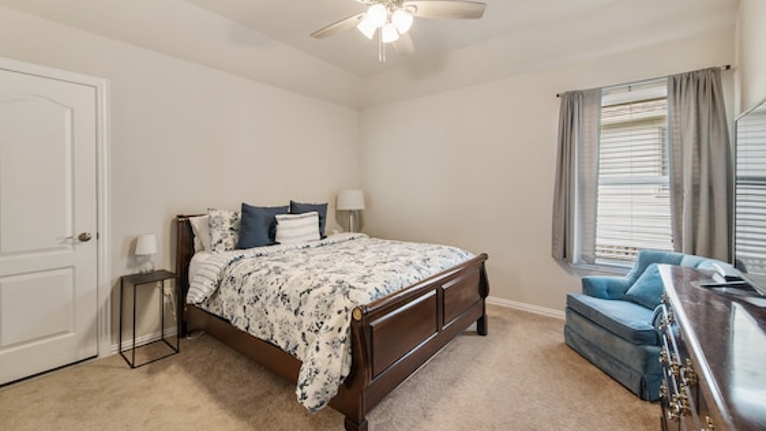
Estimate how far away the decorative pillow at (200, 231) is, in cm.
302.1
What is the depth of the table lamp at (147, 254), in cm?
267.8
